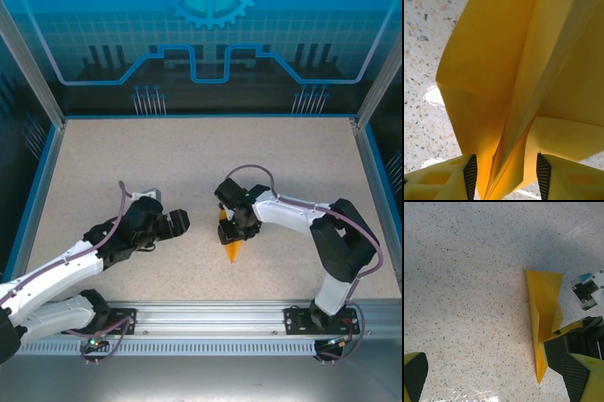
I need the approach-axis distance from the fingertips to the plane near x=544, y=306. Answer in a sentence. Projected onto the approach axis, the distance from the fingertips to the plane near x=544, y=306 comes to 201 mm.
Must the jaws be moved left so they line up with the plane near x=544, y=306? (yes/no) No
